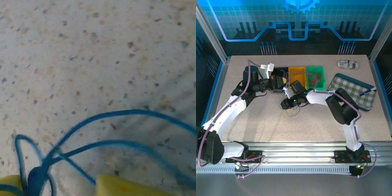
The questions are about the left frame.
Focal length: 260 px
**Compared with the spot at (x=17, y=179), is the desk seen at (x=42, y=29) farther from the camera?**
yep

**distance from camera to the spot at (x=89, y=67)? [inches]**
4.5

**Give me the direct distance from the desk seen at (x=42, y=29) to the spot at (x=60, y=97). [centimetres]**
3.7

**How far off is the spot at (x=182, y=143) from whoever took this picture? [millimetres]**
96

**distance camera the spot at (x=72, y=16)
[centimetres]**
11.9

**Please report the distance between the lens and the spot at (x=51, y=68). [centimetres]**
12.1

